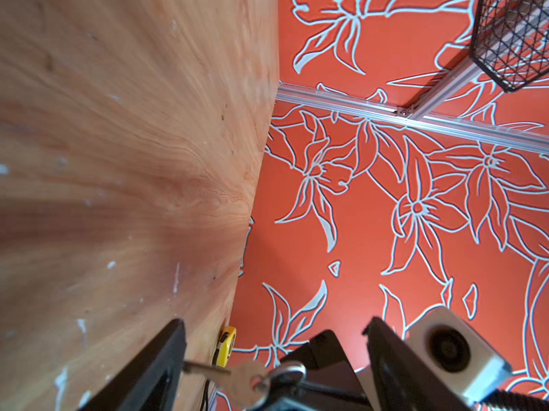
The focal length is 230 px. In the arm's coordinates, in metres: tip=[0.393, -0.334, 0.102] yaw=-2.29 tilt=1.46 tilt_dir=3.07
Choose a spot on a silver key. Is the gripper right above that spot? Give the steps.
Silver key: pixel (242, 382)
Spot straight below the gripper: (69, 289)
Gap right in the picture ~ -0.022 m, after correcting for the viewing angle (in raw pixels, the point is right of the landing spot)
Gap up in the picture ~ -0.007 m
Picture right, in the arm's axes = (cos(yaw), sin(yaw)) = (cos(-2.29), sin(-2.29)) = (-0.659, -0.752)
Picture up, in the arm's axes = (-sin(yaw), cos(yaw)) = (0.752, -0.659)
Move = gap right * picture right + gap up * picture up = -0.022 * (-0.659, -0.752) + (-0.007) * (0.752, -0.659) = (0.009, 0.021) m
New position = tip + move = (0.393, -0.334) + (0.009, 0.021) = (0.402, -0.313) m
Distance to move = sqrt(0.009**2 + 0.021**2) = 0.023 m
Lined up (within 0.02 m)? 0.023 >= 0.02, so no
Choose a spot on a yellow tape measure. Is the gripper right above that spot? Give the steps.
Yellow tape measure: pixel (226, 345)
Spot straight below the gripper: (69, 289)
Gap right in the picture ~ -0.159 m, after correcting for the viewing angle (in raw pixels, the point is right of the landing spot)
Gap up in the picture ~ -0.395 m
Picture right, in the arm's axes = (cos(yaw), sin(yaw)) = (cos(-2.29), sin(-2.29)) = (-0.659, -0.752)
Picture up, in the arm's axes = (-sin(yaw), cos(yaw)) = (0.752, -0.659)
Move = gap right * picture right + gap up * picture up = -0.159 * (-0.659, -0.752) + (-0.395) * (0.752, -0.659) = (-0.192, 0.380) m
New position = tip + move = (0.393, -0.334) + (-0.192, 0.380) = (0.201, 0.046) m
Distance to move = sqrt((-0.192)**2 + 0.380**2) = 0.426 m
Lined up (within 0.02 m)? 0.426 >= 0.02, so no
